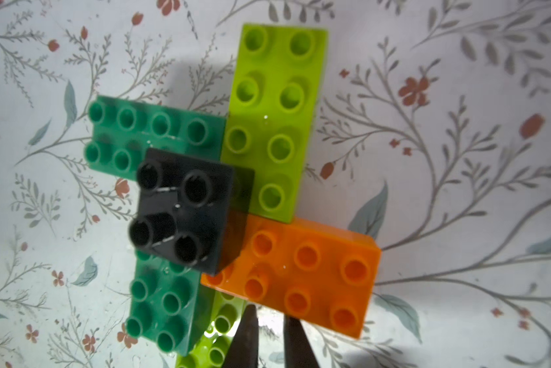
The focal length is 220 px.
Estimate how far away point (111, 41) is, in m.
0.140
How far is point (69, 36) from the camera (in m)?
0.148
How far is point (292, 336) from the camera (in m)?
0.074
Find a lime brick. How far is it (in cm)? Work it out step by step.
Pixel: (280, 54)
Opposite edges: (229, 113), (311, 127)
Apparent size = √((311 − 229)² + (127 − 113)²) = 83 px
Physical size ≈ 3.0 cm
Distance from the camera = focal length × physical size ÷ apparent size = 220 × 3.0 ÷ 83 = 8.0 cm
